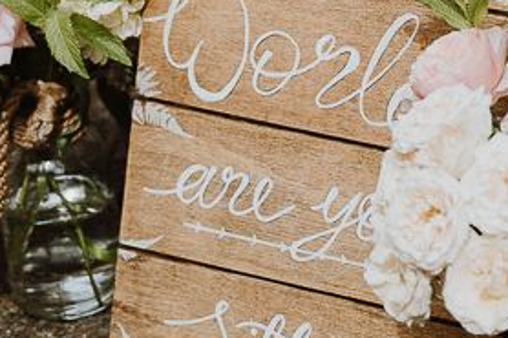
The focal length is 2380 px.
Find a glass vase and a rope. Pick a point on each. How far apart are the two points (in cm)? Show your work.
Glass vase: at (61, 242), depth ~ 175.2 cm
Rope: at (24, 132), depth ~ 167.7 cm
Offset in the image plane ~ 9.1 cm
Depth offset = 175.2 - 167.7 = 7.5 cm
Straight-line distance = sqrt(offset in the image plane**2 + depth offset**2) = sqrt(9.1**2 + 7.5**2) = 11.8 cm
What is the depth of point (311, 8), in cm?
160.9
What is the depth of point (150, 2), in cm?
163.9
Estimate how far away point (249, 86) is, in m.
1.62
